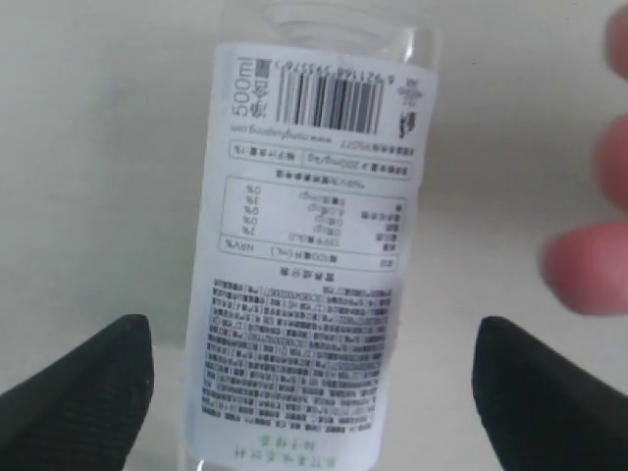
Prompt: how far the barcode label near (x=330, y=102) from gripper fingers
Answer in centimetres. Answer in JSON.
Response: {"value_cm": 6.0}

